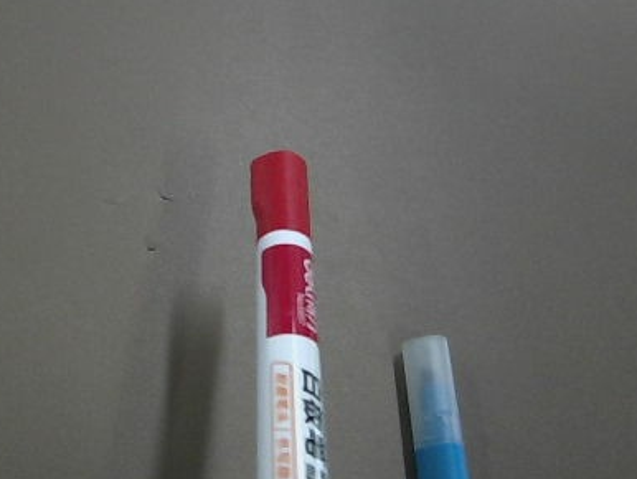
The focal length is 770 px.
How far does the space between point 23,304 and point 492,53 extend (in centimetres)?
23.0

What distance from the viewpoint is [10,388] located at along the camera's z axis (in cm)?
21.8

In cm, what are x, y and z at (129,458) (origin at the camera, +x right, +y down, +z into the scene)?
(-5.5, 6.4, 21.9)

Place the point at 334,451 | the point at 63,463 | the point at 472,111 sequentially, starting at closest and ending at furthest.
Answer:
the point at 63,463 < the point at 334,451 < the point at 472,111

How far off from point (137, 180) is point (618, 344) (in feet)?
0.60

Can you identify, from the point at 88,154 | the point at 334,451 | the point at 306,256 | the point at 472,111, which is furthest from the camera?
the point at 472,111

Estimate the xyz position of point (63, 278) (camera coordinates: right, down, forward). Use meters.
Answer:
(-0.082, 0.013, 0.239)

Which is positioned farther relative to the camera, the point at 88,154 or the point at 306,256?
the point at 88,154

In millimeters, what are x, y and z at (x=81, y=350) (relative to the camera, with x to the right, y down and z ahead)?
(-73, 34, 230)

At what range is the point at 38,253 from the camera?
0.24m

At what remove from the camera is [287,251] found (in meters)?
0.19

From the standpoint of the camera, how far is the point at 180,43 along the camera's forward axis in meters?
0.30

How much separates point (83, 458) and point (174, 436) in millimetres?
27

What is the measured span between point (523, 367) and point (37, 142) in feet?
0.61

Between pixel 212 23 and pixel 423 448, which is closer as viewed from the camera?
pixel 423 448

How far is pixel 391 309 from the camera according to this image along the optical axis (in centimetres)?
27.1

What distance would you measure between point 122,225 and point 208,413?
70mm

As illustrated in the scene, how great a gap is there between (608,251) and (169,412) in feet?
0.61

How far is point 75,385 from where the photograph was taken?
0.736ft

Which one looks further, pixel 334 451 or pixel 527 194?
pixel 527 194

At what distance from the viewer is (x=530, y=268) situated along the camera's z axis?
0.977ft

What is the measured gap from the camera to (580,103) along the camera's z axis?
0.35 m

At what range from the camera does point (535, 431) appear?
0.867ft
